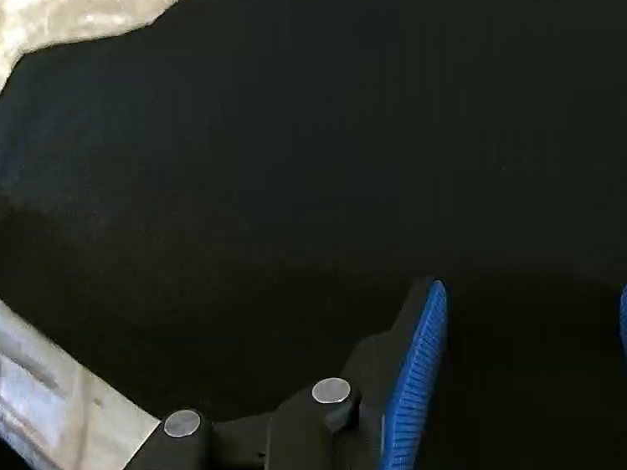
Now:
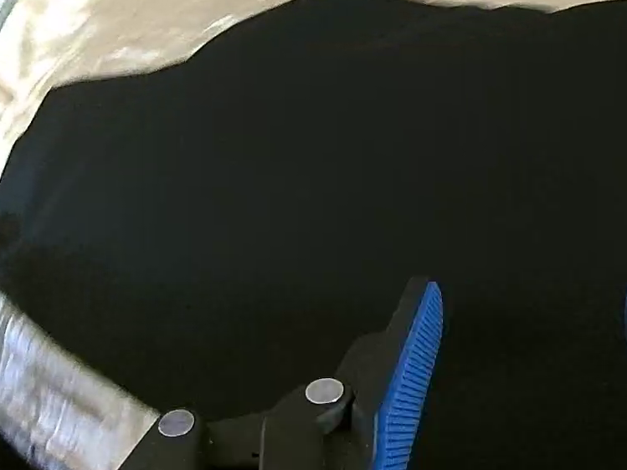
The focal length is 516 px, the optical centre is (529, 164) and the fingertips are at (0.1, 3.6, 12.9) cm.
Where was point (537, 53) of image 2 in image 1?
[509, 16]
